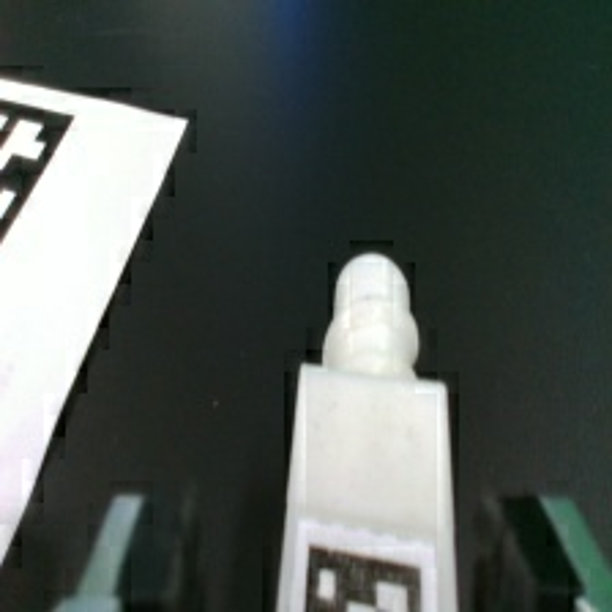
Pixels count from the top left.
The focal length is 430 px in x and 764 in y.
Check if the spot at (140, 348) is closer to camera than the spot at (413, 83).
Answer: Yes
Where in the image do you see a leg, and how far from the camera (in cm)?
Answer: (367, 452), 8.4 centimetres
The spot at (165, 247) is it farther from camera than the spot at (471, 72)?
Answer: No
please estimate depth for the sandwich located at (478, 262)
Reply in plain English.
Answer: I don't see any sandwich in this image.
